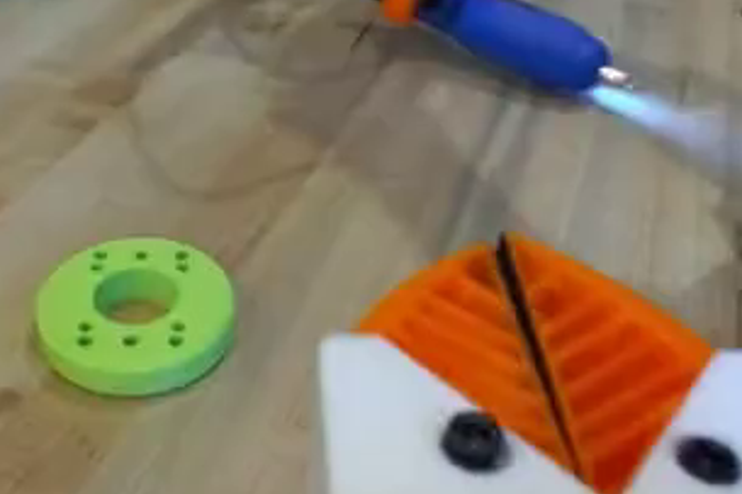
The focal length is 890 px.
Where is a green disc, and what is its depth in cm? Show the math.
Location: (132, 310)
Endpoints: (35, 317), (234, 317)
Apparent span = 234 - 35 = 199 px
Real span ≈ 8.7 cm
Distance from the camera = focal length · real span / apparent span = 890 · 8.7 / 199 = 38.9 cm
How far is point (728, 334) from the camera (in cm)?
42.1
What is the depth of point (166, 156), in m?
0.52
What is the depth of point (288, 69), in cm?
61.8
